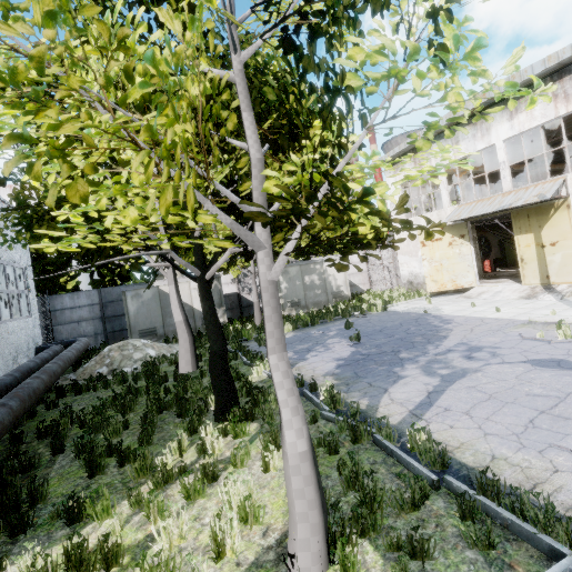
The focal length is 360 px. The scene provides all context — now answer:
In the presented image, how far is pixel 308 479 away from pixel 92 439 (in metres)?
5.80

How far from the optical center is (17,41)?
256cm

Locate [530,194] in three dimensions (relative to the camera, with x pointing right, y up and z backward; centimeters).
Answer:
(1141, 426, -1561)

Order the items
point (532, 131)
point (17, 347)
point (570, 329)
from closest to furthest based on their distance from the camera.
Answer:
point (570, 329) → point (17, 347) → point (532, 131)

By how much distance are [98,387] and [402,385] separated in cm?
1002

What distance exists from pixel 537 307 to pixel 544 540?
13314 mm

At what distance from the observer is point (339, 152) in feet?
8.25

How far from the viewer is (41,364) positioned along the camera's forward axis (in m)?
13.6

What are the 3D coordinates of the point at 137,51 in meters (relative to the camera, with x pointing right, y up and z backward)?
(-1.24, 1.97, -2.94)

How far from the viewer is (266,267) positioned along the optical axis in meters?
3.78

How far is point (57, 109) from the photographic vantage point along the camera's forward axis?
229 cm

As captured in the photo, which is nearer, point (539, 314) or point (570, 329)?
point (570, 329)

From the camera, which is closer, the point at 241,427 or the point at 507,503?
the point at 507,503

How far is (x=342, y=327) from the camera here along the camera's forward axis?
55.2 feet

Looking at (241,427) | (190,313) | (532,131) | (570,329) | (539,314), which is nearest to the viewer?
(241,427)

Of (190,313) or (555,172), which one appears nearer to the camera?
(190,313)

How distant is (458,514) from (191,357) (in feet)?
34.6

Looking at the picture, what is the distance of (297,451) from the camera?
3.64 m

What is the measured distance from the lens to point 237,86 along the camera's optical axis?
386cm

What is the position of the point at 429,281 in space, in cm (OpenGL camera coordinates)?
(869, 32, -2092)

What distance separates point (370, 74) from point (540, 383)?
735 centimetres

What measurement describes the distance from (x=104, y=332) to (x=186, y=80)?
77.4ft

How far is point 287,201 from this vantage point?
8.99 ft
